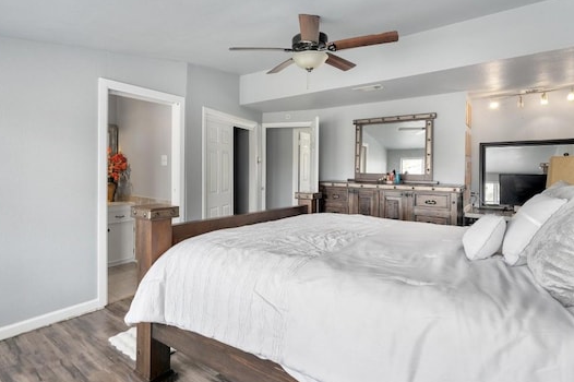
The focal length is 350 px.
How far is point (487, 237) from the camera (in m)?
1.66
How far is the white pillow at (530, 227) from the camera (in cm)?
157.5
